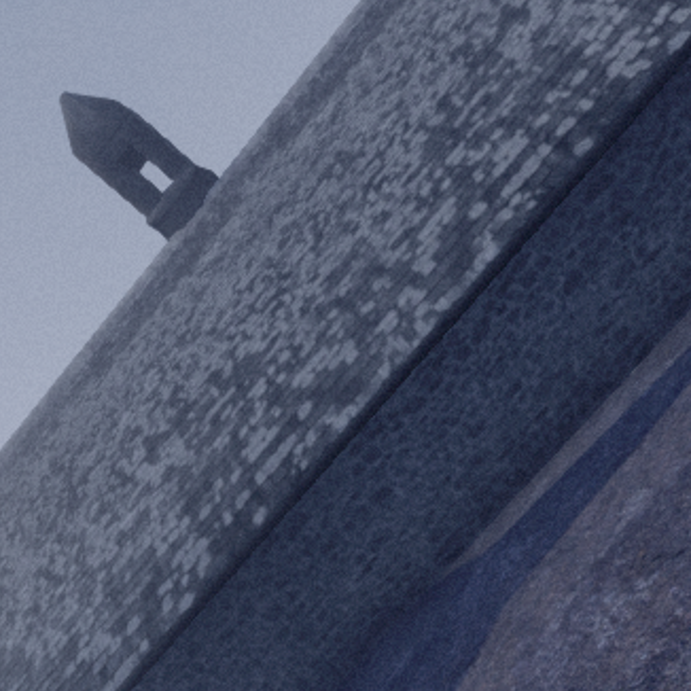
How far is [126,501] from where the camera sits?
14530mm

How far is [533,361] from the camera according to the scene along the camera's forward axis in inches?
424

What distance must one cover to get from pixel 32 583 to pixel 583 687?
13535 mm

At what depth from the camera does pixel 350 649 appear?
1160 centimetres

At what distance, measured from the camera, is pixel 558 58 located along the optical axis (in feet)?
38.3

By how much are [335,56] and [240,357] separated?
7.79 metres

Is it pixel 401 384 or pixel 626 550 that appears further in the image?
pixel 401 384

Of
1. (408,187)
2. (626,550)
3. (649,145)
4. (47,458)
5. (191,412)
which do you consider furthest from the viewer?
(47,458)

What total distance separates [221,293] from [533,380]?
7837mm

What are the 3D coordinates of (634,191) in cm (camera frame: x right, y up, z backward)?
(456, 241, -1035)

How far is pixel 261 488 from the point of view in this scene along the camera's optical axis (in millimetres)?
11924

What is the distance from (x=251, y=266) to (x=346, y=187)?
279 centimetres

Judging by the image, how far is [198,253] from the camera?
695 inches

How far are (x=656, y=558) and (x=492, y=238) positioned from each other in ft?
20.7

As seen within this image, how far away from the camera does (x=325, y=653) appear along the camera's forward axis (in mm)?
11679

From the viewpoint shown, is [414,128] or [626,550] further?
[414,128]

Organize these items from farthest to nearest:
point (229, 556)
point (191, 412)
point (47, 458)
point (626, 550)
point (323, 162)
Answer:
point (47, 458) → point (323, 162) → point (191, 412) → point (229, 556) → point (626, 550)

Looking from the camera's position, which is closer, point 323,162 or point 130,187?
point 323,162

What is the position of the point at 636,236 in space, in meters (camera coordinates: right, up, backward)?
(4.64, 1.74, -10.38)

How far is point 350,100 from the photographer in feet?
52.4

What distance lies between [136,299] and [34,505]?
5411mm

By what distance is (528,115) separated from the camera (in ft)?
37.9

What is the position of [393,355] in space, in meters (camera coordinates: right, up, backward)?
(0.84, -0.18, -11.18)
